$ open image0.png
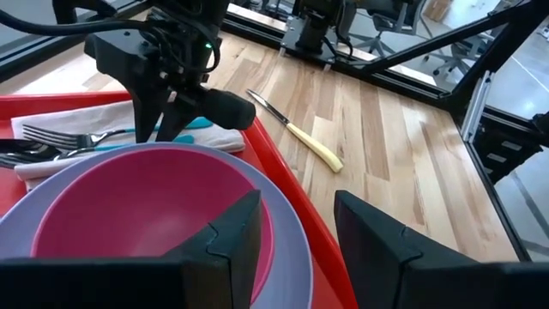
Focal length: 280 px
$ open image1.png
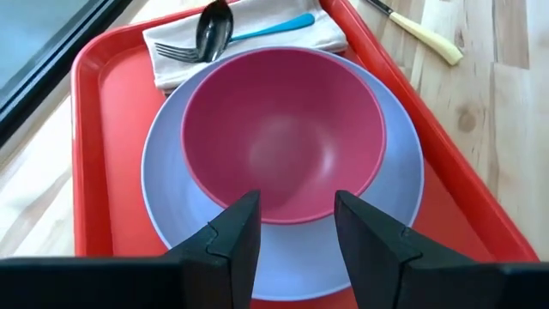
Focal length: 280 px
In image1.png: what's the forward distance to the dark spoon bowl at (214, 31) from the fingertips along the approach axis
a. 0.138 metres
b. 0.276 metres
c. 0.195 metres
b.
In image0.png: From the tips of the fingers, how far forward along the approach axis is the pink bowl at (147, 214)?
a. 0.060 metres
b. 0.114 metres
b.
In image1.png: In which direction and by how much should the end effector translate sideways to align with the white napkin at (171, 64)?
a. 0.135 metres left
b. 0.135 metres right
a.
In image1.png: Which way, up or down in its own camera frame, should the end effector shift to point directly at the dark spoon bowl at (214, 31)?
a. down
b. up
b.
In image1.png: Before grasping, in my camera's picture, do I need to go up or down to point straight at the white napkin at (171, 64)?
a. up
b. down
a.
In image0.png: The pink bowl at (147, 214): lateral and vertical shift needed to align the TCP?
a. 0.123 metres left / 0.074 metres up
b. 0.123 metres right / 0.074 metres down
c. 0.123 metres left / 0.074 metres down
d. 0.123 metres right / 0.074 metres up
c.
